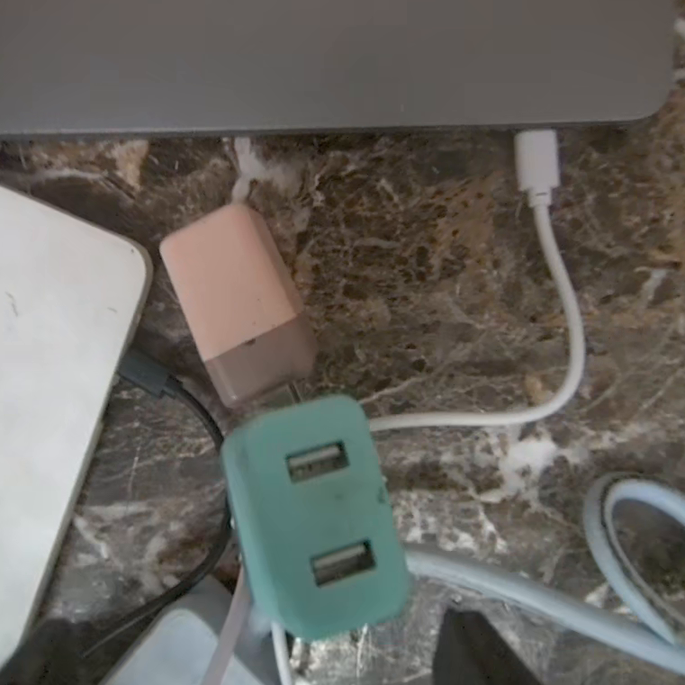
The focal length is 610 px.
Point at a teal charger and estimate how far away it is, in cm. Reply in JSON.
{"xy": [313, 518], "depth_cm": 14.7}
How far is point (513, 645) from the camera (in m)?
0.186
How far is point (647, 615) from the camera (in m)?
0.153
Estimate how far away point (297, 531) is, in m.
0.147
